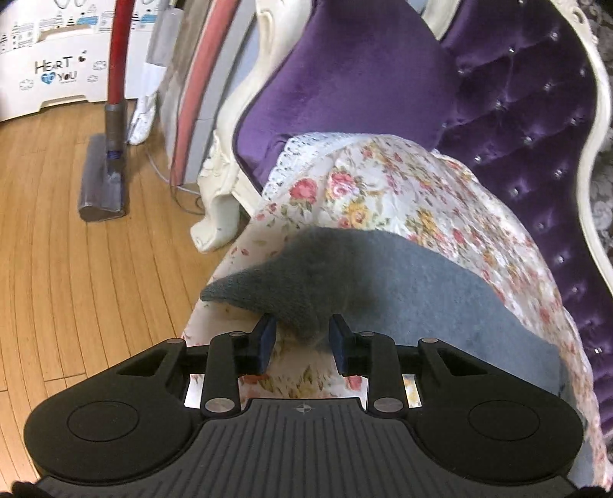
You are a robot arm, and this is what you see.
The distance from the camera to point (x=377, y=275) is 194 millimeters.
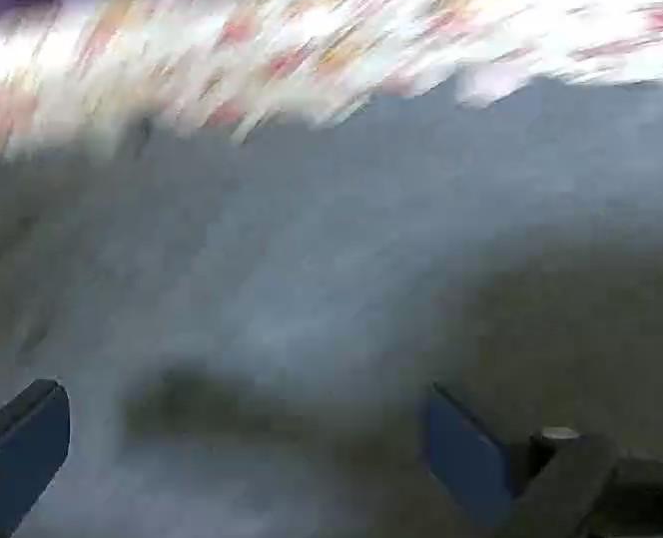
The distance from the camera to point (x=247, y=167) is 305 millimeters.
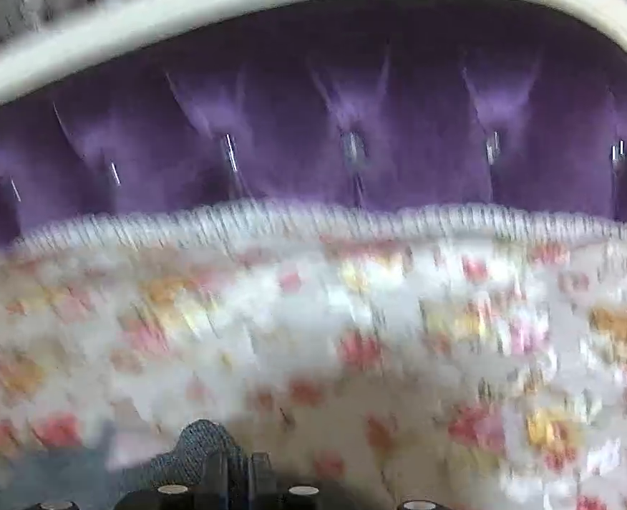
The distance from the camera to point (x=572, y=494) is 159 millimeters.
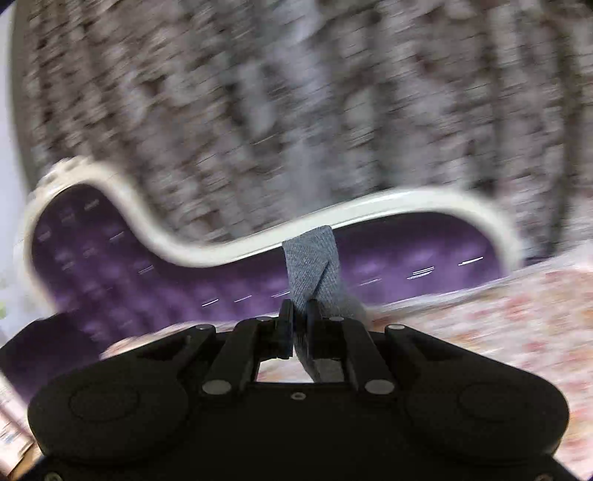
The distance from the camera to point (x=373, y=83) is 395 millimeters.
